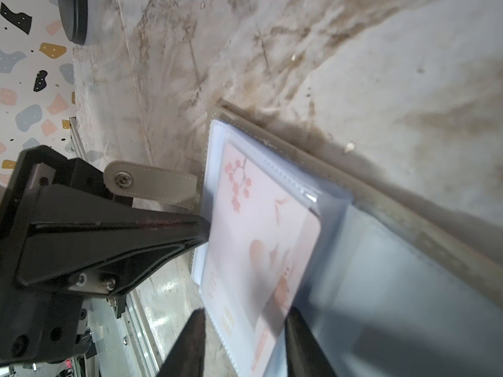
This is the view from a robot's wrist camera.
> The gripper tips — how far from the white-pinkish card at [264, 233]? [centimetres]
3.2 cm, roughly.
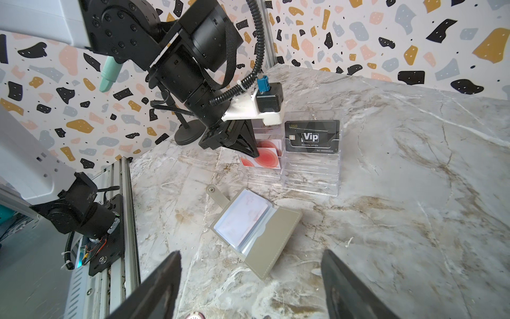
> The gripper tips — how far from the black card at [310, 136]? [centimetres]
26.0 cm, roughly.
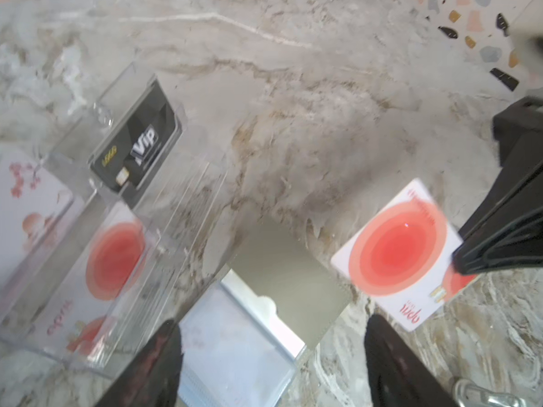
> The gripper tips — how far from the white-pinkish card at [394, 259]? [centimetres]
8.5 cm, roughly.
